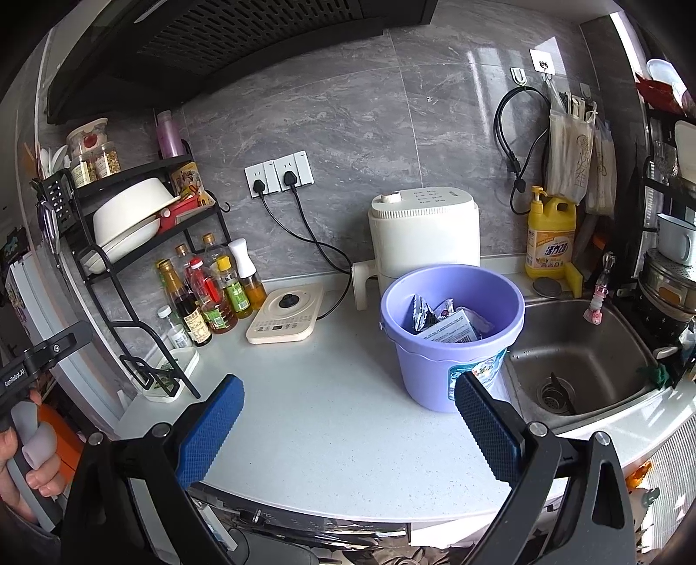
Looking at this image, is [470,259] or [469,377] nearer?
[469,377]

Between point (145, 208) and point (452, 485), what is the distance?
65.6 centimetres

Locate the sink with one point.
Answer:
[587, 361]

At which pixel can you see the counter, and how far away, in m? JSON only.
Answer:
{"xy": [339, 391], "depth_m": 0.448}

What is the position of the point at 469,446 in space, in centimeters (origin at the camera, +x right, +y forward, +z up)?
(16.9, 30.5, -20.8)

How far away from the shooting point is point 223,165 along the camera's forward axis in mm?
612

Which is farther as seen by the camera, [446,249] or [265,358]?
[265,358]

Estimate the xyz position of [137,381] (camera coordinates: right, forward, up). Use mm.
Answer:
(-536, 497, -213)

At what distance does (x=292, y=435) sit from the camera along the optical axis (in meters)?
0.385

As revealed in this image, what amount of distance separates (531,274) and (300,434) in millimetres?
653

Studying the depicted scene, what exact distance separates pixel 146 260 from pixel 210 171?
307mm

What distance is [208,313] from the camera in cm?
65.2

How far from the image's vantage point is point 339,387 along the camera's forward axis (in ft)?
1.498

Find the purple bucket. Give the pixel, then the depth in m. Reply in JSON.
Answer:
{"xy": [440, 370], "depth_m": 0.295}

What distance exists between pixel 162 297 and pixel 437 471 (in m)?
0.777

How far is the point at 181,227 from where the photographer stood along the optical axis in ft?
1.698

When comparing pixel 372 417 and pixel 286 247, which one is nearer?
pixel 372 417

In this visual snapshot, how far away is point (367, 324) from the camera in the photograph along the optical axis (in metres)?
0.598

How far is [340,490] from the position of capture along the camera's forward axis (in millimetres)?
293

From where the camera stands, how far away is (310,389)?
1.529 feet
